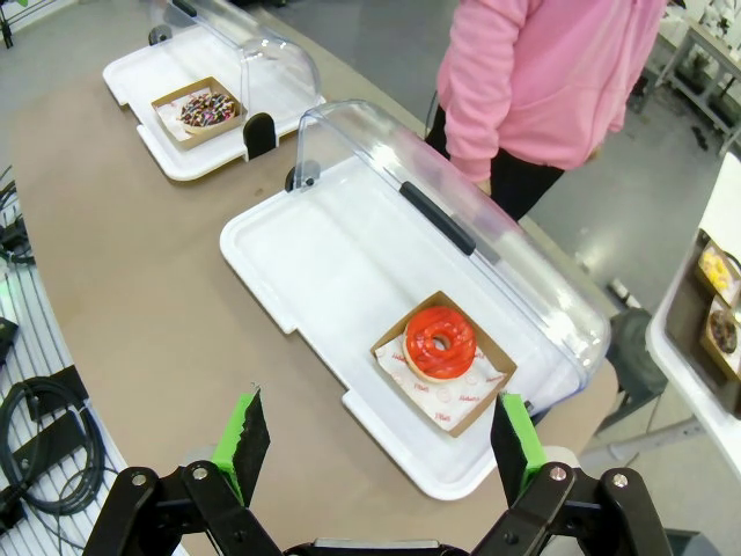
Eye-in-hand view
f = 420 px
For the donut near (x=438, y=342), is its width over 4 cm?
yes

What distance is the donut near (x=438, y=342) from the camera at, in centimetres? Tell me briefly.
Measured from the camera, the donut near (x=438, y=342) is 50.5 cm away.

